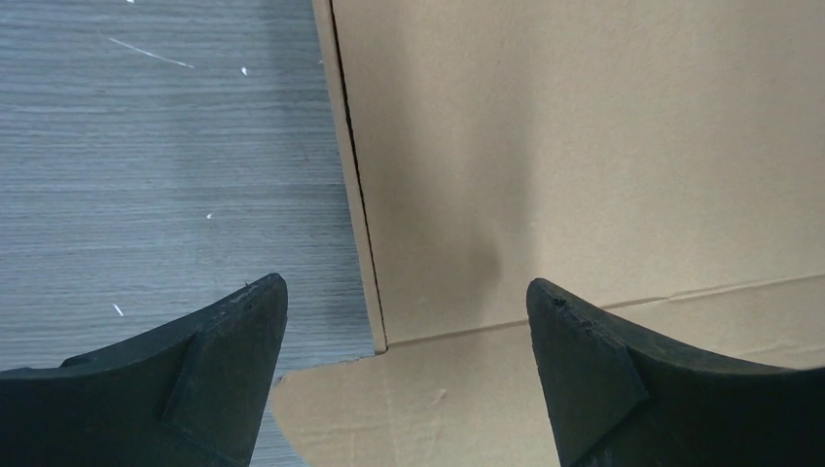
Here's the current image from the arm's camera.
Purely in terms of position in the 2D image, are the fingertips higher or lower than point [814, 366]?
higher
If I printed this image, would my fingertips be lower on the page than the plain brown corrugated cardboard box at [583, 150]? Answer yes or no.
yes
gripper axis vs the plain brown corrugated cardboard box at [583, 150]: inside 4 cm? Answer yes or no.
no
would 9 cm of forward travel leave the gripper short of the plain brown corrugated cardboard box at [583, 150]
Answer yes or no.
no
